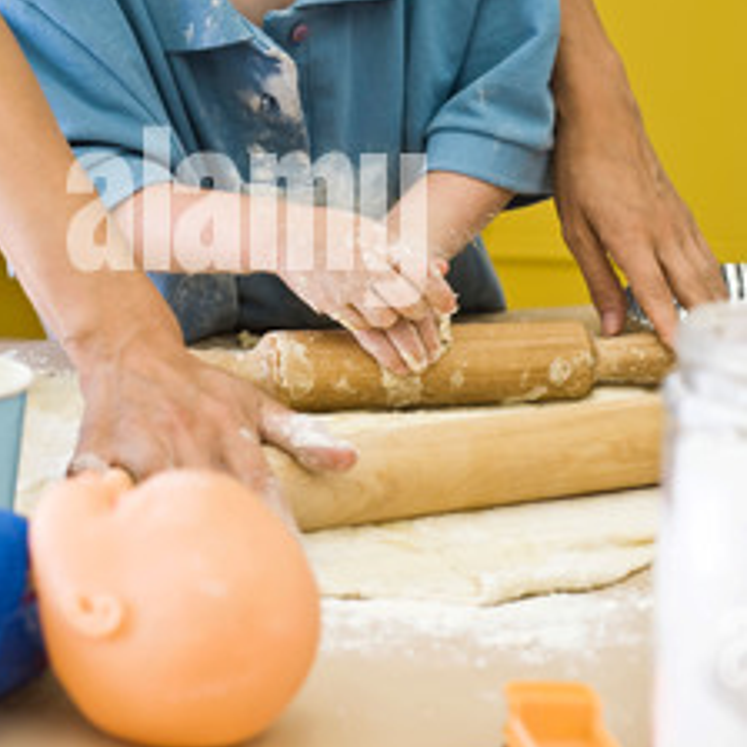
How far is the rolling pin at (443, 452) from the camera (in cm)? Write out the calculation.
Edge pixels: (278, 480), (662, 437)
True size ~ 24.9 cm
Size in pixels = sqrt((662 - 278)**2 + (480 - 437)**2) = 386 px
Focal length ~ 1750 px
Distance from the camera = focal length * true size / size in pixels = 1750 * 24.9 / 386 = 112.9 cm
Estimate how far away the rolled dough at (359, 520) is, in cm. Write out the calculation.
Edge pixels: (20, 483), (655, 500)
True size ~ 38.5 cm
Size in pixels = sqrt((655 - 20)**2 + (500 - 483)**2) = 635 px
Distance from the camera = focal length * true size / size in pixels = 1750 * 38.5 / 635 = 106.1 cm
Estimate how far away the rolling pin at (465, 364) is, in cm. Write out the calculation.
Edge pixels: (226, 370), (661, 343)
True size ~ 30.1 cm
Size in pixels = sqrt((661 - 226)**2 + (370 - 343)**2) = 436 px
Distance from the camera = focal length * true size / size in pixels = 1750 * 30.1 / 436 = 120.8 cm
